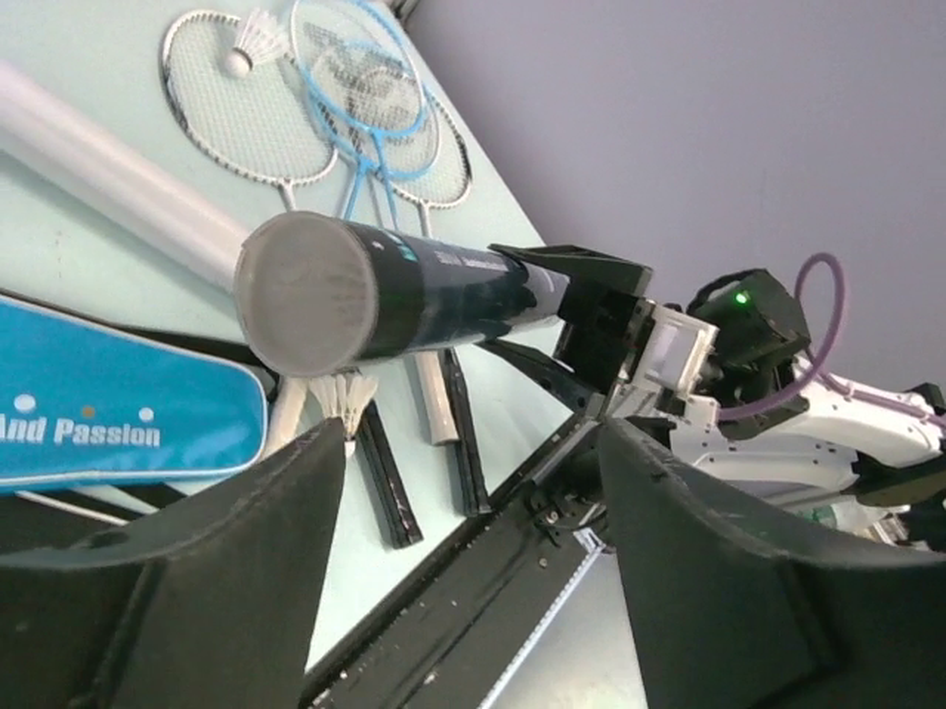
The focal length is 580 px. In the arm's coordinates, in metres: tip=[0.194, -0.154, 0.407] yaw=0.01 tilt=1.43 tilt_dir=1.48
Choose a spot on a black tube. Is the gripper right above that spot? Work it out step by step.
Black tube: at (333, 294)
Where the gripper would land: (164, 595)
Offset right in the image ≈ -0.018 m, after correcting for the viewing angle (in raw pixels, the point is right of the landing spot)
Offset up in the image ≈ 0.074 m
Image right, in the arm's axes = (cos(yaw), sin(yaw)) = (cos(0.01), sin(0.01)) = (1.000, 0.010)
Image up, in the arm's axes = (-sin(yaw), cos(yaw)) = (-0.010, 1.000)
Move = offset right * image right + offset up * image up = -0.018 * (1.000, 0.010) + 0.074 * (-0.010, 1.000) = (-0.019, 0.074) m
Goal = tip + move = (0.194, -0.154) + (-0.019, 0.074) = (0.175, -0.080) m
Distance to move = sqrt((-0.019)^2 + 0.074^2) = 0.076 m
Lined up (within 0.02 m)? 0.076 >= 0.02, so no
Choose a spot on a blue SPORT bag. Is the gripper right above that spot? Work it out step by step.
Blue SPORT bag: at (104, 405)
Where the gripper would land: (164, 595)
Offset right in the image ≈ -0.079 m
Offset up in the image ≈ 0.128 m
Image right, in the arm's axes = (cos(yaw), sin(yaw)) = (cos(0.01), sin(0.01)) = (1.000, 0.010)
Image up, in the arm's axes = (-sin(yaw), cos(yaw)) = (-0.010, 1.000)
Move = offset right * image right + offset up * image up = -0.079 * (1.000, 0.010) + 0.128 * (-0.010, 1.000) = (-0.080, 0.127) m
Goal = tip + move = (0.194, -0.154) + (-0.080, 0.127) = (0.114, -0.027) m
Distance to move = sqrt((-0.080)^2 + 0.127^2) = 0.150 m
Lined up (within 0.02 m)? 0.150 >= 0.02, so no
